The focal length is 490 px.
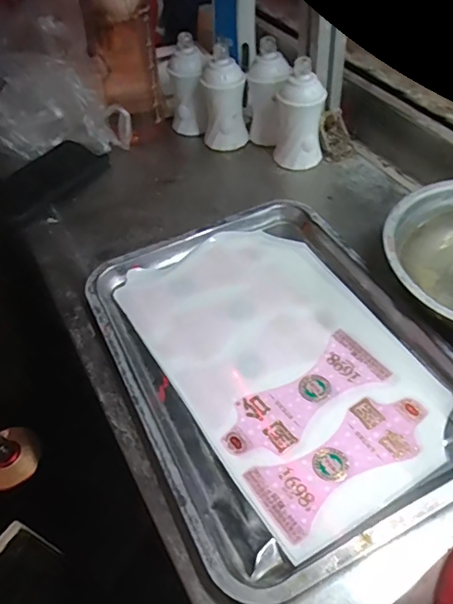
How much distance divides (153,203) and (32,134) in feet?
0.64

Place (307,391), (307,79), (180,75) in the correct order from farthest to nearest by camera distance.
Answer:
(180,75)
(307,79)
(307,391)

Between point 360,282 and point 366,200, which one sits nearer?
point 360,282

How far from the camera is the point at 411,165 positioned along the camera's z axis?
0.64 metres

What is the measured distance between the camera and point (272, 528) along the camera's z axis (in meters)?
0.33

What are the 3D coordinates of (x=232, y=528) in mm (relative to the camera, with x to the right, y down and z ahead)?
(4, 158, 336)

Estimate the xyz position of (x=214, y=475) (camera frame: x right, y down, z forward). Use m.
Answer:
(-0.009, 0.131, 0.366)

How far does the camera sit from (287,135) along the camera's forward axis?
1.981ft

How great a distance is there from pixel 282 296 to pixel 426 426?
0.17 metres

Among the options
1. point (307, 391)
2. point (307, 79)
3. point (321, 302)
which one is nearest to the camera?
point (307, 391)

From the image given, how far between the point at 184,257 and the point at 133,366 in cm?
14.1

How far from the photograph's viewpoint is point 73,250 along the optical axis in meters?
0.55

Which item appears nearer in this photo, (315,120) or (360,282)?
(360,282)

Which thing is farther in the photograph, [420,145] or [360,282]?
[420,145]

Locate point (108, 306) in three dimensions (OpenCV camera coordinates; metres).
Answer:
(-0.114, 0.004, 0.474)

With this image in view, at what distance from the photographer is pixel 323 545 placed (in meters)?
0.32

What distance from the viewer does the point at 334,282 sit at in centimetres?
48.9

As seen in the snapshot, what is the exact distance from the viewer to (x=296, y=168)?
2.049 ft

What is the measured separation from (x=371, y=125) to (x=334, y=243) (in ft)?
0.85

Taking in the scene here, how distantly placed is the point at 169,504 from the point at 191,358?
0.13 metres

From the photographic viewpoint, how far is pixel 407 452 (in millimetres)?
370

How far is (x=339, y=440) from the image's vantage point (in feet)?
1.25

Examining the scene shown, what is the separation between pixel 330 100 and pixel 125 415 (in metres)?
0.46
